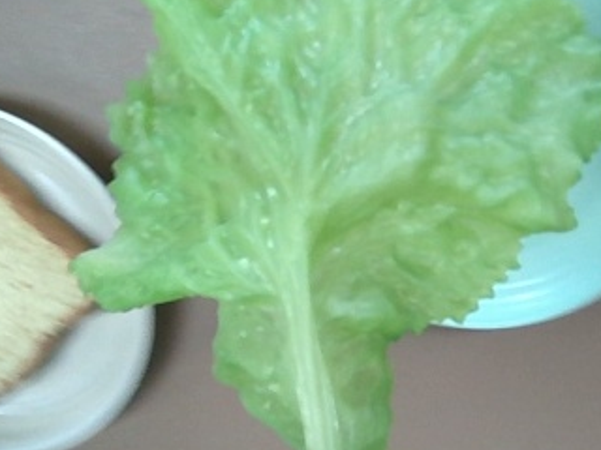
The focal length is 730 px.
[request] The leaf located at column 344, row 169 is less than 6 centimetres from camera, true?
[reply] no
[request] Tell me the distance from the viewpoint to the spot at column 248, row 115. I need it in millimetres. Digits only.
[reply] 154
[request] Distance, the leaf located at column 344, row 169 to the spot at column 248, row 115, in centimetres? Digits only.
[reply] 2.3
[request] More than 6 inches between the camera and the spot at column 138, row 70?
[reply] yes
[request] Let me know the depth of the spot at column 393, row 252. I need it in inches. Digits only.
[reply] 6.2
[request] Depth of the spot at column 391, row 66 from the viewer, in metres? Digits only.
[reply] 0.152
